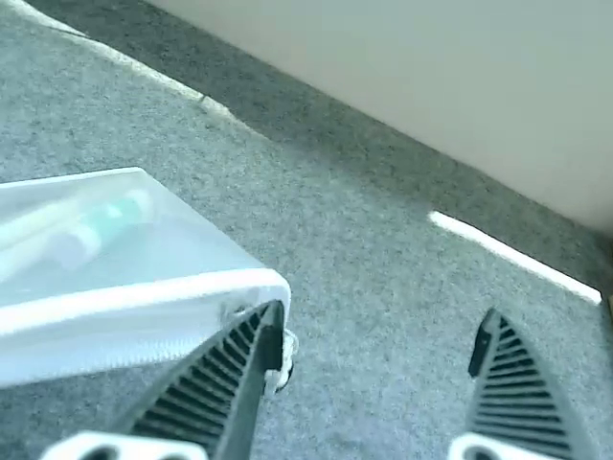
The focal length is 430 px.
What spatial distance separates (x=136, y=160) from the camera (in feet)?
1.09

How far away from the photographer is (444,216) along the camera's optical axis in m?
0.42

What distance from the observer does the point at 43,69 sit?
35.3 centimetres

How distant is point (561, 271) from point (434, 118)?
0.663 ft

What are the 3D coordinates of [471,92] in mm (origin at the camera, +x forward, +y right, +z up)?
(431, 153, 137)

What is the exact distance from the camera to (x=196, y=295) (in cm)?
13.6

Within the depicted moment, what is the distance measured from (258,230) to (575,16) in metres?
0.32

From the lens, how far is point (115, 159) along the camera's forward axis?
327mm

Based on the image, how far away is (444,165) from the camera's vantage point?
471 mm

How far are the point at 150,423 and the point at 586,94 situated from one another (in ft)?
1.51

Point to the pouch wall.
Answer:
(145, 287)

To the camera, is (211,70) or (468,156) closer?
(211,70)

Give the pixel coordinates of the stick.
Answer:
(108, 221)

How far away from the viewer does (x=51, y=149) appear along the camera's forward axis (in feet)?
1.03

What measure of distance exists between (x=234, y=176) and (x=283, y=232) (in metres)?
0.06

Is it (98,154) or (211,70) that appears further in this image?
(211,70)

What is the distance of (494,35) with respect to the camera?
39.0cm

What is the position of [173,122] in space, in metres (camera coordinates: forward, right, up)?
(0.370, -0.122, 0.093)

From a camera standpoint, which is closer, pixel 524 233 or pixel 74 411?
pixel 74 411
